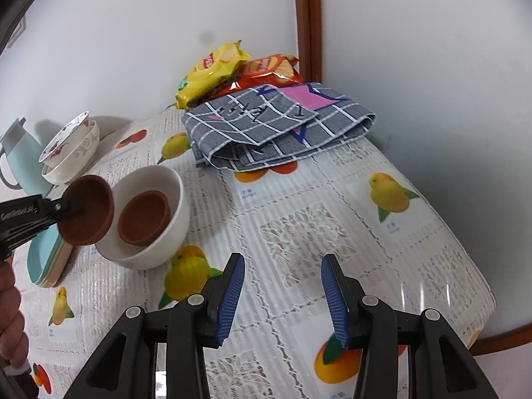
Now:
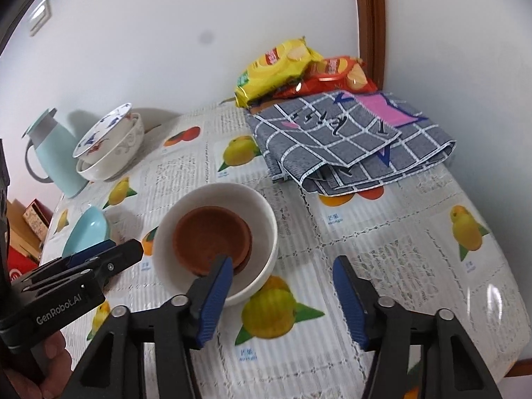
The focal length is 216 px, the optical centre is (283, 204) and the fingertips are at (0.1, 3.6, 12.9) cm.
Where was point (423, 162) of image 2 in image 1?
[339, 137]
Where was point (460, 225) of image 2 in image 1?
[380, 189]
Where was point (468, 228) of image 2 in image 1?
[391, 193]
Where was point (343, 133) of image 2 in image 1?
[262, 120]
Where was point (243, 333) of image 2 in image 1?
[164, 298]
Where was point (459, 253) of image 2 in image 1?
[379, 215]
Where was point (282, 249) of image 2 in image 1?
[200, 222]
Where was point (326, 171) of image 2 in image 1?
[240, 151]
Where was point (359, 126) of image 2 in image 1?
[278, 112]
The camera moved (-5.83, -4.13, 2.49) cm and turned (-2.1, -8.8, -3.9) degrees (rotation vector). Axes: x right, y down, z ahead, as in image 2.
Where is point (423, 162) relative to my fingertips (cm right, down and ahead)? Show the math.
Match in image 1: (339, 137)
Lens distortion: too large to triangulate
Estimated depth ≈ 24.3 cm
Right of the camera ≈ 18.9 cm
Down from the camera ≈ -5.6 cm
Offset = (right, down, depth) − fingertips = (18.9, -5.6, 24.3) − (0.1, 3.6, 12.9) = (18.8, -9.2, 11.4) cm
If I closed now, would that point be between the fingertips? no
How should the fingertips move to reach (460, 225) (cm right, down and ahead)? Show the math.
Match in image 1: (380, 189)
Lens distortion: too large to triangulate
Estimated depth ≈ 19.3 cm
Right of the camera ≈ 21.2 cm
Down from the camera ≈ 2.5 cm
Offset = (right, down, depth) − fingertips = (21.2, 2.5, 19.3) − (0.1, 3.6, 12.9) = (21.1, -1.1, 6.4) cm
If I closed now, would that point be between the fingertips? no
